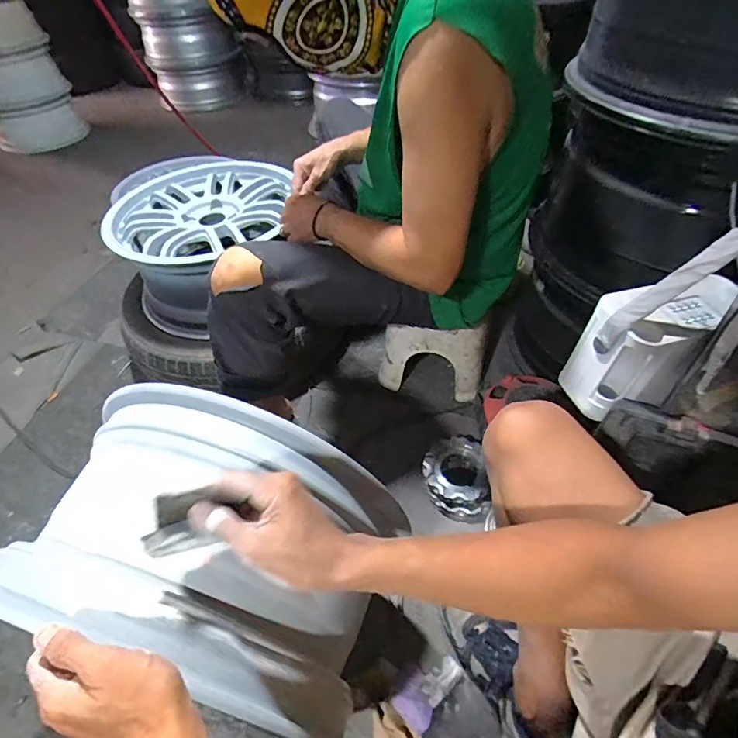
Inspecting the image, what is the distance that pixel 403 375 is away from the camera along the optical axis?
3.288 feet

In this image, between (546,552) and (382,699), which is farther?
(382,699)

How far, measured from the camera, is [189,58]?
6.622 ft

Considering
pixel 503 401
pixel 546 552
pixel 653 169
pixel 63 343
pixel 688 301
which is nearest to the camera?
pixel 546 552

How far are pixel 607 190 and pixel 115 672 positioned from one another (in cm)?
79.9

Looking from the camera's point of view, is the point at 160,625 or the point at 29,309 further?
the point at 29,309

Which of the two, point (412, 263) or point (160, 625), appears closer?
point (160, 625)

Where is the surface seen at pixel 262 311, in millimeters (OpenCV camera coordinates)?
(-154, -84, 642)

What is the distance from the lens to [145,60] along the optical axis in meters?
2.065

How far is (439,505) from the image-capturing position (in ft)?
2.720

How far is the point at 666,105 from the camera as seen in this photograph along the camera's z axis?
22.05 inches

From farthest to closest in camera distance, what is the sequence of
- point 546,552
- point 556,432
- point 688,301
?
point 688,301, point 556,432, point 546,552

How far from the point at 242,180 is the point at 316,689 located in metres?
1.009

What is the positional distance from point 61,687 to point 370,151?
2.165 feet

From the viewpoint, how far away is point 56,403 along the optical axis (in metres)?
1.047

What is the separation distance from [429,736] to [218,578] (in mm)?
445

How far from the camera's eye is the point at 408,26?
1.557 feet

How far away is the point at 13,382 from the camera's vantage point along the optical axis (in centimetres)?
107.6

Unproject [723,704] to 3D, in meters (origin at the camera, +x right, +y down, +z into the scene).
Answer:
(0.281, 0.266, 0.351)

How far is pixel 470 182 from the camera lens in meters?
0.549

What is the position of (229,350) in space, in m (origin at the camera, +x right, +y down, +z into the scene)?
(-0.221, -0.030, 0.700)

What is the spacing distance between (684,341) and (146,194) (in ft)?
3.397

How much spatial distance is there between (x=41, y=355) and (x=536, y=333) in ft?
4.055
